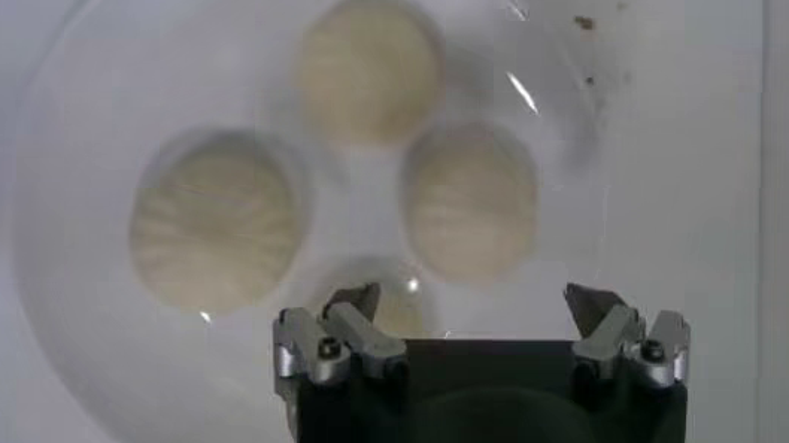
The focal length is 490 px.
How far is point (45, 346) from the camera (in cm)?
25.5
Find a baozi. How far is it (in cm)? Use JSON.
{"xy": [469, 196], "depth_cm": 29.7}
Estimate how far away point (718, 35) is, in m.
0.328
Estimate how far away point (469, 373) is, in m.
0.149
